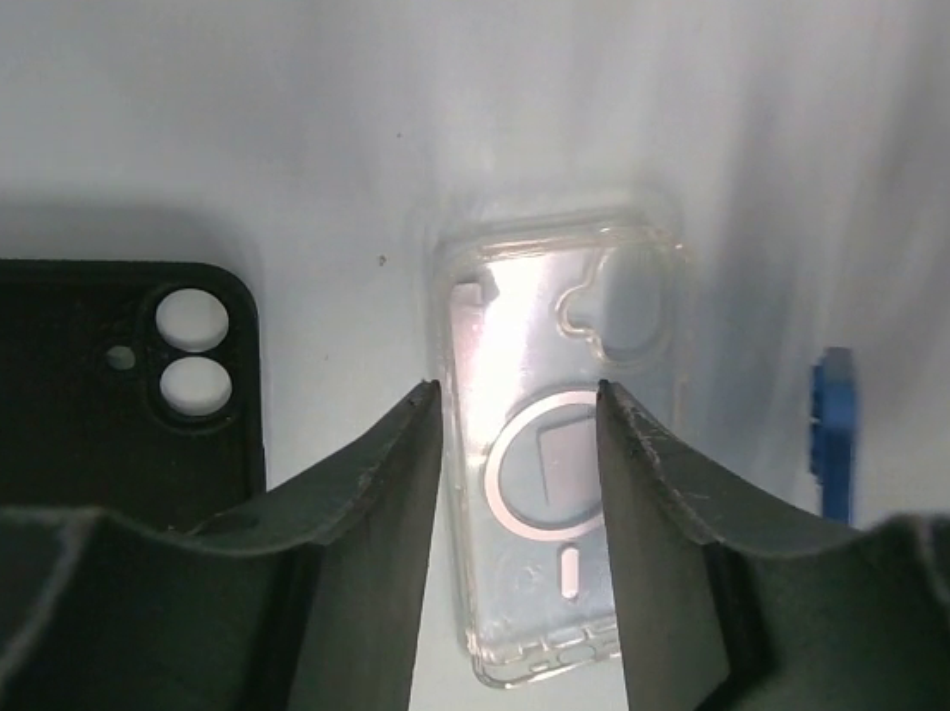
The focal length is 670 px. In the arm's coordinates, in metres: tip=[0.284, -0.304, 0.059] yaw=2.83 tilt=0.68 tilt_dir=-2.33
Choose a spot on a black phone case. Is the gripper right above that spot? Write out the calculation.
Black phone case: at (71, 430)
Going straight down, the gripper lands at: (462, 340)
Error right in the picture: about -0.098 m
Error up in the picture: about -0.012 m
Picture right, in the arm's axes = (cos(yaw), sin(yaw)) = (cos(2.83), sin(2.83)) = (-0.952, 0.307)
Picture up, in the arm's axes = (-sin(yaw), cos(yaw)) = (-0.307, -0.952)
Move = error right * picture right + error up * picture up = -0.098 * (-0.952, 0.307) + (-0.012) * (-0.307, -0.952) = (0.097, -0.019) m
Target = tip + move = (0.284, -0.304) + (0.097, -0.019) = (0.381, -0.323) m
Distance to move = sqrt(0.097^2 + (-0.019)^2) = 0.099 m
Lined up (within 0.02 m)? 0.099 >= 0.02, so no
